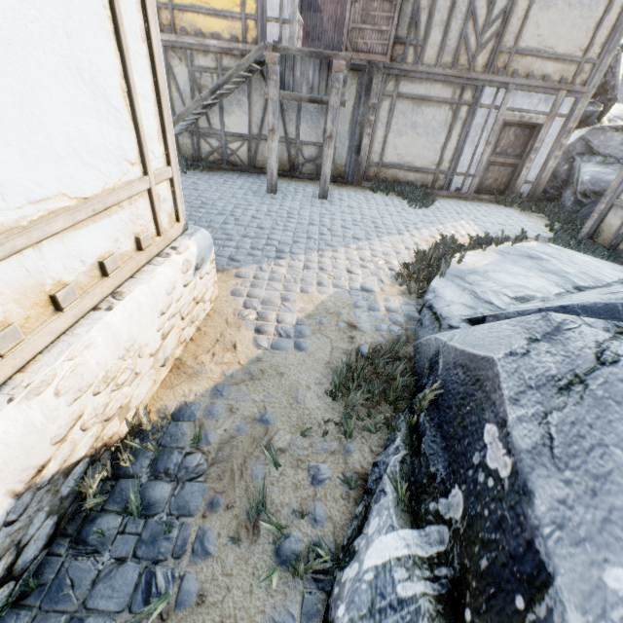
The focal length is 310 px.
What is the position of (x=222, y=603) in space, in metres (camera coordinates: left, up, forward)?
(0.53, -1.74, 1.86)

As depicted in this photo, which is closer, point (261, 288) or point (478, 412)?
point (478, 412)

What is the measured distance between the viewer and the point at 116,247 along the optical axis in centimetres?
257

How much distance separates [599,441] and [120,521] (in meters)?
2.95

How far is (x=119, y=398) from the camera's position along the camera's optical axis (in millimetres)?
2461

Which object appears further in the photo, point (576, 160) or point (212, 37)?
point (576, 160)

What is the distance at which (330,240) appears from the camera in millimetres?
6246

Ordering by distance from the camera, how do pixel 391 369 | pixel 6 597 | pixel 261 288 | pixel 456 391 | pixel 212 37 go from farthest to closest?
pixel 212 37 > pixel 261 288 > pixel 391 369 > pixel 456 391 > pixel 6 597

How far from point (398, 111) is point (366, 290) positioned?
22.0 ft

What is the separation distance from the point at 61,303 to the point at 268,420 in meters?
1.83

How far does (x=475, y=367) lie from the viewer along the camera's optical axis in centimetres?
245

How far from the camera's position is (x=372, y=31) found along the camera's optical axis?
24.7 ft

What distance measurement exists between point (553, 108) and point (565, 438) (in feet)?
34.7

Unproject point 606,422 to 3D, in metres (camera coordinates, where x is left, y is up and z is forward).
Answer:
(-1.56, -0.59, 1.65)

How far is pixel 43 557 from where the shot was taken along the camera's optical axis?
6.38 ft

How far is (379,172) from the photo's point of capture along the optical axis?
380 inches

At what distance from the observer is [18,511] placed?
172 centimetres

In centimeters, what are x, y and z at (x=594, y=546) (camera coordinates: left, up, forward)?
(-120, -100, 133)

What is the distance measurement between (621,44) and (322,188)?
1206cm

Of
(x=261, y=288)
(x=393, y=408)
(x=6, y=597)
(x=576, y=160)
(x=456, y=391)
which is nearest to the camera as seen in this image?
(x=6, y=597)

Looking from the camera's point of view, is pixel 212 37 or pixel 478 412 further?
pixel 212 37

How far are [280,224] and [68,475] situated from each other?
5.57 metres

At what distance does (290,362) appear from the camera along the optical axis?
3482 mm
